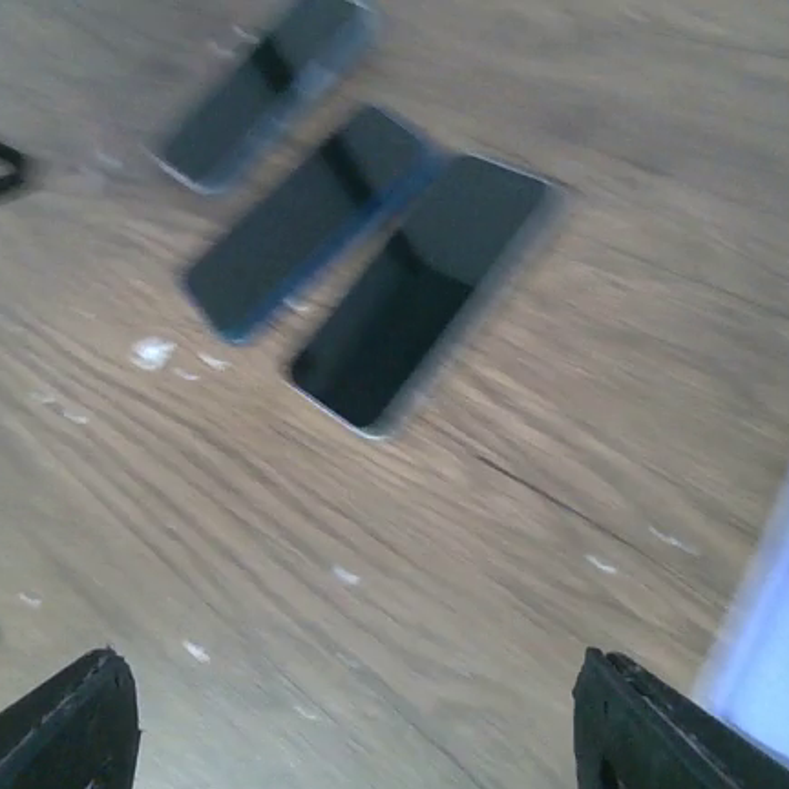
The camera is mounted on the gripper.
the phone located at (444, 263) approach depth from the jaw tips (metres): 0.268
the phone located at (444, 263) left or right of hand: right
